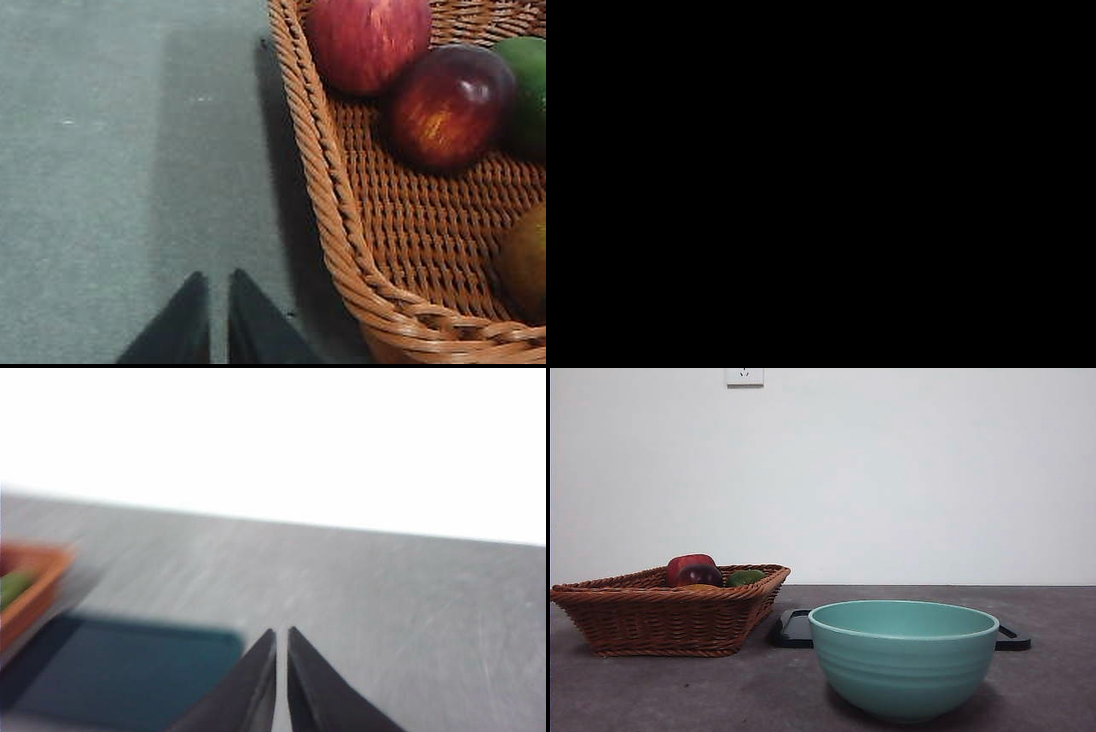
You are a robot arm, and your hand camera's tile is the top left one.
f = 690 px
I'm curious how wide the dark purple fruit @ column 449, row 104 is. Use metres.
0.070 m.
